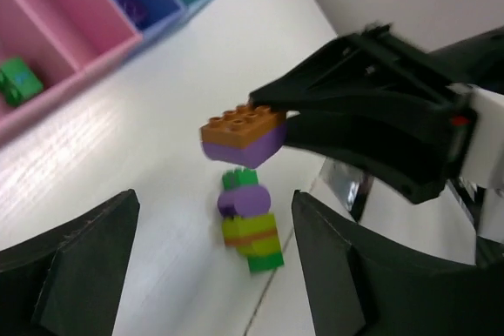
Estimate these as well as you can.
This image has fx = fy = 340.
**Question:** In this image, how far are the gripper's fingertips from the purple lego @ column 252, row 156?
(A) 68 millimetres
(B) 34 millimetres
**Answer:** A

